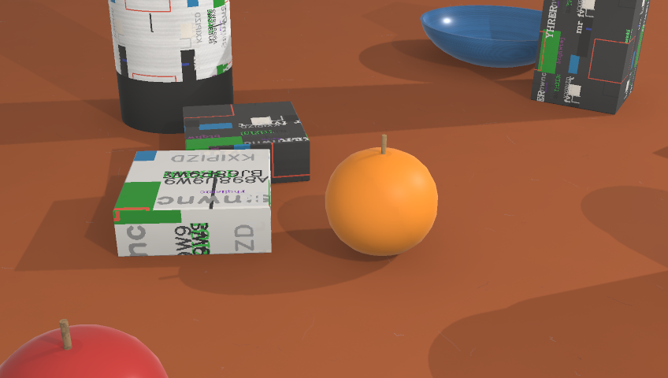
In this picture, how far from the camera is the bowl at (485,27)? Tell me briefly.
Roughly 809 mm.
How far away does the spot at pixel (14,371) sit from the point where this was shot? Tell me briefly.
Estimated at 233 mm.
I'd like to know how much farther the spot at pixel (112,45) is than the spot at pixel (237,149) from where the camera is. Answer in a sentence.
That's about 314 mm.
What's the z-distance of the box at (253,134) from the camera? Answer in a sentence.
It's 484 mm away.
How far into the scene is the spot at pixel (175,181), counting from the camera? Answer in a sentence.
It's roughly 418 mm from the lens.
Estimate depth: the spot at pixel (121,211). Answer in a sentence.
Its depth is about 387 mm.
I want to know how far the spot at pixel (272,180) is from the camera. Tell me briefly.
483 mm from the camera.
